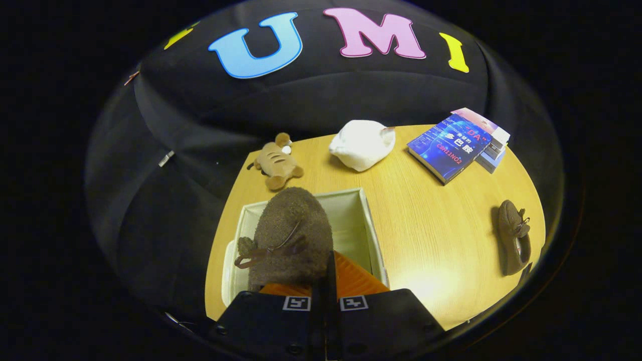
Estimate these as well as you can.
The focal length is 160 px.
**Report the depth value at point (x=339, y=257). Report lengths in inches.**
5.1

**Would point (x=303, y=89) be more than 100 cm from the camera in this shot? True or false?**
False.

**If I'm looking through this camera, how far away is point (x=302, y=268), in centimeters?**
10.4

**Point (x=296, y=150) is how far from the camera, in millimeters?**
595

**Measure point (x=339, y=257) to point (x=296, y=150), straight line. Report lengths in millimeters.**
532

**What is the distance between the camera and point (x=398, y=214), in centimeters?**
34.5

